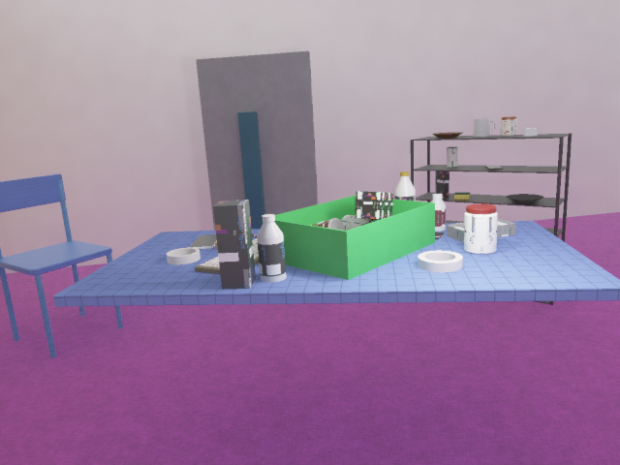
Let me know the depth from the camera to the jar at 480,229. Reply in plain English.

Looks like 1.30m.

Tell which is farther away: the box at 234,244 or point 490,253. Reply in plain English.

It would be point 490,253.

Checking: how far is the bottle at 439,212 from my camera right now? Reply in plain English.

About 1.58m from the camera.

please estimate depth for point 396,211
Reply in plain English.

I'd estimate 1.53m.

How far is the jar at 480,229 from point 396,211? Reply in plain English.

Roughly 0.30m in a straight line.

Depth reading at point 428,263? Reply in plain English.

Looks like 1.21m.

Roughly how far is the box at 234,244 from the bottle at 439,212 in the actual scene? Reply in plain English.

About 0.74m apart.

